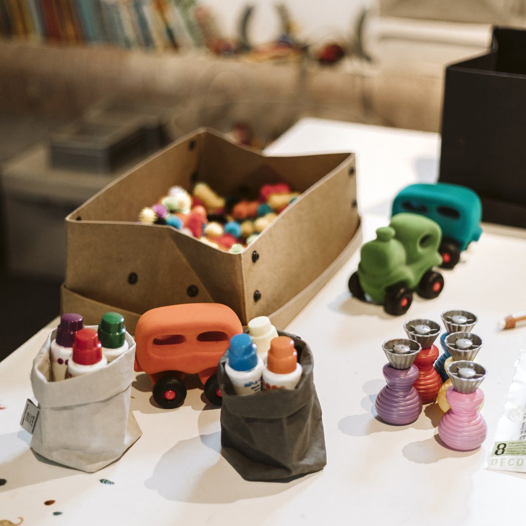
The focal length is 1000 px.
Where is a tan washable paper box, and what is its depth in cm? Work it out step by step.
Pixel: (198, 265)
Endpoints: (68, 261), (356, 210)
Span in pixels = √((356 - 68)² + (261 - 210)²) = 292 px
Physical span ≈ 30.1 cm
Depth = focal length × physical span / span in pixels = 1000 × 30.1 / 292 = 103.1 cm
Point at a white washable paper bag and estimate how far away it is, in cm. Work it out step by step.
Pixel: (84, 412)
Endpoints: (71, 466), (96, 326)
Span in pixels = √((96 - 71)² + (466 - 326)²) = 142 px
Physical span ≈ 11.9 cm
Depth = focal length × physical span / span in pixels = 1000 × 11.9 / 142 = 83.8 cm
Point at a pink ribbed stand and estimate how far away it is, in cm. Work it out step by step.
Pixel: (463, 421)
Endpoints: (462, 450), (463, 393)
Span in pixels = √((463 - 462)² + (450 - 393)²) = 57 px
Physical span ≈ 5.0 cm
Depth = focal length × physical span / span in pixels = 1000 × 5.0 / 57 = 87.7 cm
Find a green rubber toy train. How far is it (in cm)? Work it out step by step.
Pixel: (400, 264)
Endpoints: (371, 300), (433, 221)
Span in pixels = √((433 - 371)² + (300 - 221)²) = 100 px
Physical span ≈ 10.8 cm
Depth = focal length × physical span / span in pixels = 1000 × 10.8 / 100 = 108.0 cm
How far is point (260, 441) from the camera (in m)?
0.834
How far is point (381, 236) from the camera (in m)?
1.052
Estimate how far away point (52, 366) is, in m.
0.846
